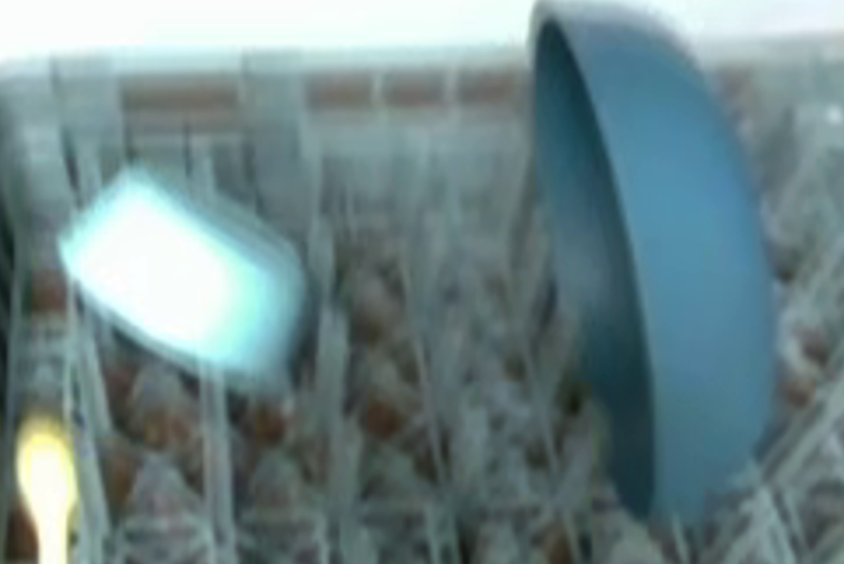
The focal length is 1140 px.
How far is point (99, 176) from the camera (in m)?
0.611
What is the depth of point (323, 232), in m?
0.613
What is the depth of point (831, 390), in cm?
57.8
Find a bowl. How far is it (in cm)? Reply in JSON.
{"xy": [642, 176], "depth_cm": 33.7}
